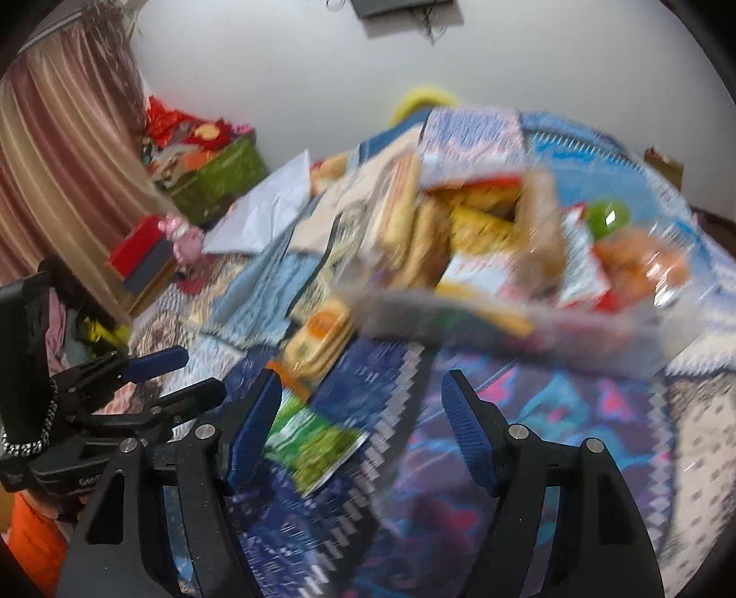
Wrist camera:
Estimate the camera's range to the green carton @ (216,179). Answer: 1209 mm
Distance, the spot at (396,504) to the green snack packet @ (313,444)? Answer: 69 mm
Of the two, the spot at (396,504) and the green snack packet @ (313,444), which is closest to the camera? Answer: the spot at (396,504)
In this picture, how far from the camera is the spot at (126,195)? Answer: 1122 mm
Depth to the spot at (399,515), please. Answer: 132 mm
